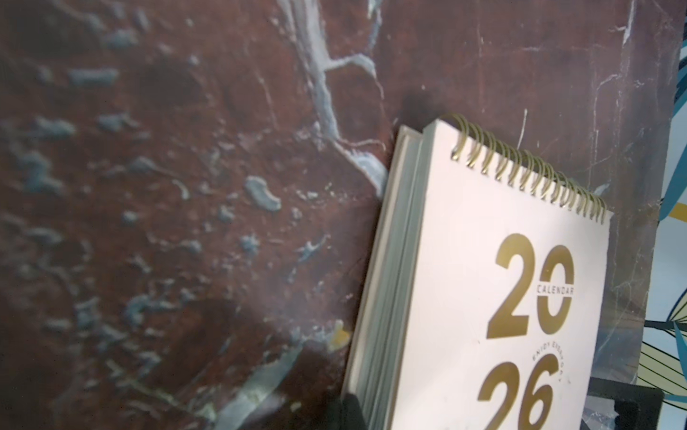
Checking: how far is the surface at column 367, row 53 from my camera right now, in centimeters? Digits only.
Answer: 8.8
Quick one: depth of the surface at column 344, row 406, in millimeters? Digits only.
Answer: 85
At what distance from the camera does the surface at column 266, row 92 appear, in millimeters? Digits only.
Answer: 74
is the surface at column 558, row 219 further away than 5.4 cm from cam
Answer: Yes.
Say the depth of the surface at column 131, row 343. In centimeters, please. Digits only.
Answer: 6.5
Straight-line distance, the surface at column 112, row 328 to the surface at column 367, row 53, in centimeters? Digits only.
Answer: 8.6
